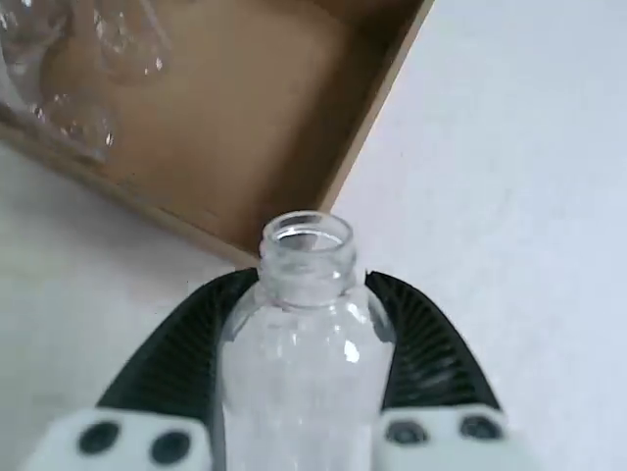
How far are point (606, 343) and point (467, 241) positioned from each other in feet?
0.340

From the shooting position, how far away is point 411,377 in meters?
0.090

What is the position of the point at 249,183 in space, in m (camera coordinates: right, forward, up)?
(-0.038, 0.233, 0.027)

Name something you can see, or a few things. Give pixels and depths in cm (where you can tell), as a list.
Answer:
- clear plastic bottle (306,362)
- brown cardboard box (245,128): 24.1 cm

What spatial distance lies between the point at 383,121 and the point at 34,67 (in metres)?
0.187

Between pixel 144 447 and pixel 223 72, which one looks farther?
pixel 223 72

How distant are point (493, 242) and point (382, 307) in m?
0.170

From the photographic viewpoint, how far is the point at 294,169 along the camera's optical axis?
9.48 inches

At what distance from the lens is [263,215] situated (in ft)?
0.759

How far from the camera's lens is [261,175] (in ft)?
0.774

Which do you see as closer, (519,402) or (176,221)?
(176,221)

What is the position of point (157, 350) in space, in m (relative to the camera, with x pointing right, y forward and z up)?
(-0.035, 0.094, -0.024)

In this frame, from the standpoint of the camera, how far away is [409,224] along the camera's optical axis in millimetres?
252

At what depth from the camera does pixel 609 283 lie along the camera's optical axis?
27.4 cm

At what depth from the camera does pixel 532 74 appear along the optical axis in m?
0.300

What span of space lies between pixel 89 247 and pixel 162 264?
0.034 meters

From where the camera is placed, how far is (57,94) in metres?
0.221

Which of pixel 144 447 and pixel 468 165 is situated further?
pixel 468 165
